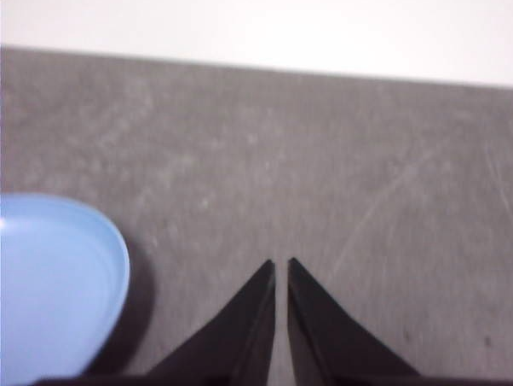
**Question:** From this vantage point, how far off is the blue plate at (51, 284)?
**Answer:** The camera is 0.268 m from the blue plate at (51, 284).

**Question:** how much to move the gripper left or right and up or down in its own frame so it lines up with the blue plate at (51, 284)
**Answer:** The sideways and vertical offset from the gripper's axis to the blue plate at (51, 284) is 0.159 m left and 0.092 m down.

